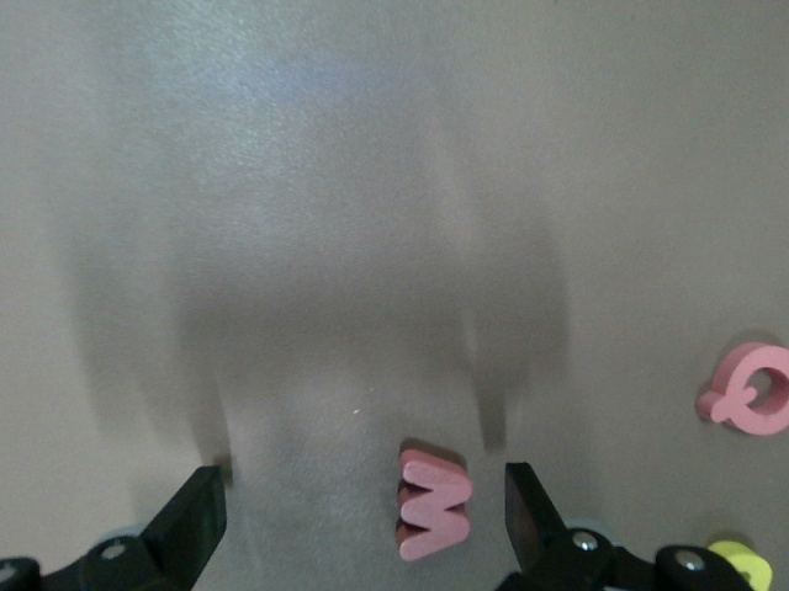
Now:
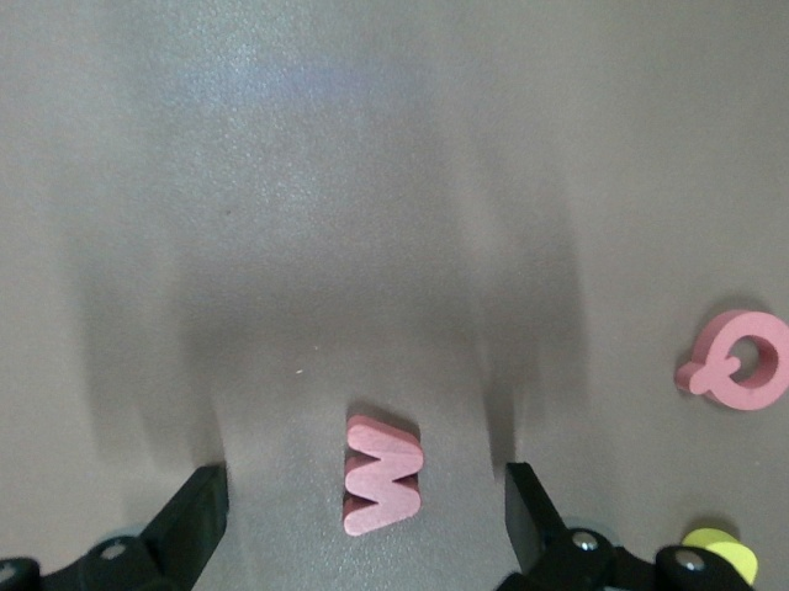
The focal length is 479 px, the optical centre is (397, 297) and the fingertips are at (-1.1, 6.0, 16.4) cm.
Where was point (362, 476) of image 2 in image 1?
[416, 506]
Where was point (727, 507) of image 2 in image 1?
[744, 522]
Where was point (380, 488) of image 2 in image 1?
[432, 516]
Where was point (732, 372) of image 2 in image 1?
[750, 401]
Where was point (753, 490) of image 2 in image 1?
[767, 505]
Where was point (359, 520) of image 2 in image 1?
[413, 546]
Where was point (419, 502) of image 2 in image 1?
[468, 528]
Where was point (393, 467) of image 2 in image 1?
[445, 497]
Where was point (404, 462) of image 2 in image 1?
[455, 492]
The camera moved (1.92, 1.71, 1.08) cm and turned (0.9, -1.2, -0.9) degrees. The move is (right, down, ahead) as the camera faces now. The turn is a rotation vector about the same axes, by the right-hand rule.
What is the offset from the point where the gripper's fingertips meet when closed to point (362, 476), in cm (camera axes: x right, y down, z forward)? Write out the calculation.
In image 1: (416, 506)
Lens distortion: small
Without the rotation = (416, 506) rotated by (-0.9, 1.2, 0.9) degrees = (423, 516)
Parallax in x = 423 - 362 = 61 px
Pixels from centre = 423 - 397 = 26 px
Depth = (focal length * move right - pixels from centre * move ahead) / parallax = (479 * 1.92 - 26 * 1.08) / 61 = (919.68 - 28.08) / 61 = 891.6 / 61 = 14.6 cm
Right of the camera = (x - centre x) * depth / focal length = (362 - 397) * 14.6 / 479 = -1.1 cm
Down from the camera = (y - centre y) * depth / focal length = (476 - 297) * 14.6 / 479 = 5.5 cm
Offset = (right, down, depth) - fingertips = (-1.1, 5.5, 14.6) - (-1.1, 6.0, 16.4) = (0.0, -0.5, -1.8) cm
If I closed now, would that point be between the fingertips? yes
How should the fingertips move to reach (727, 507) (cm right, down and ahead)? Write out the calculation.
In image 1: (744, 522)
Lens distortion: small
Without the rotation = (744, 522) rotated by (-0.9, 1.2, 0.9) degrees = (759, 541)
Parallax in y = 541 - 507 = 34 px
Pixels from centre = 541 - 297 = 244 px
Depth = (focal length * move down - pixels from centre * move ahead) / parallax = (479 * 1.71 - 244 * 1.08) / 34 = (819.09 - 263.52) / 34 = 555.57 / 34 = 16.3 cm
Right of the camera ~ 11.4 cm
Down from the camera ~ 7.3 cm
Offset = (right, down, depth) - fingertips = (11.4, 7.3, 16.3) - (-1.1, 6.0, 16.4) = (12.5, 1.3, -0.1) cm
If I closed now, would that point be between the fingertips? no
